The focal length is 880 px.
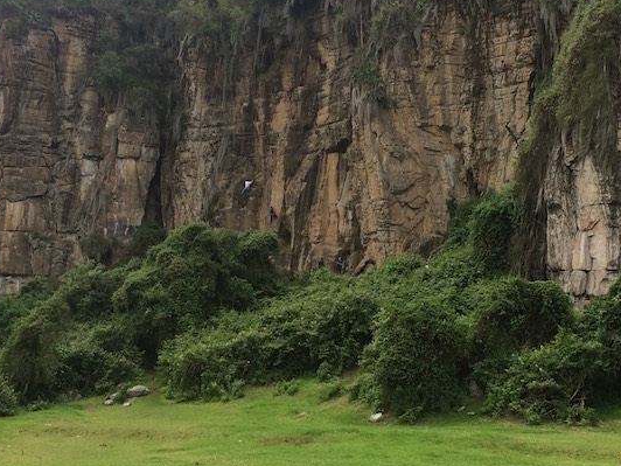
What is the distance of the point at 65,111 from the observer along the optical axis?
160ft

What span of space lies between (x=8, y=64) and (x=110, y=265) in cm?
1229

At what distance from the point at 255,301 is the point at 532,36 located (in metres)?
14.9

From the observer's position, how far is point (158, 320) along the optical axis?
32049 millimetres

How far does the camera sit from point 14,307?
3960cm

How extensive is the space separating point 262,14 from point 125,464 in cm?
3102

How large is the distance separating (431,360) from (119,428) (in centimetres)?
793

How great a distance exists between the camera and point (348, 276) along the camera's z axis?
123 feet

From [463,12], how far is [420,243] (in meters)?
9.64

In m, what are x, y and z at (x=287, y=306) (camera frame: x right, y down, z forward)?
(-0.77, 2.54, 30.35)

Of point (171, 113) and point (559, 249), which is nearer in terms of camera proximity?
point (559, 249)

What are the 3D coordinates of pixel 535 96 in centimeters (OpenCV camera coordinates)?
(857, -520, 3334)

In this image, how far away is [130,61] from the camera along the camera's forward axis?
48108mm

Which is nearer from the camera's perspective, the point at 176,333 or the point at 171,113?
the point at 176,333

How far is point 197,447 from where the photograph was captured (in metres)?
18.0

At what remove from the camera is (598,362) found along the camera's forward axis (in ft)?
67.9

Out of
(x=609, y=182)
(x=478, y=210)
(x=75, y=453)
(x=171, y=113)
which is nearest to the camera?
(x=75, y=453)

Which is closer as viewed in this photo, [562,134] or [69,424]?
[69,424]

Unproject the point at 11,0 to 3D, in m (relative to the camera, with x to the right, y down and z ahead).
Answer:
(-16.01, -12.44, 48.19)

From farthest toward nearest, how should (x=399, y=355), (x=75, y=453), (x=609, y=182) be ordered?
(x=609, y=182), (x=399, y=355), (x=75, y=453)

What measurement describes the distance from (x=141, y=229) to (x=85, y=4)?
1336 centimetres

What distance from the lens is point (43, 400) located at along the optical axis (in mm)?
28322

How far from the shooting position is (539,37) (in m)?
33.7
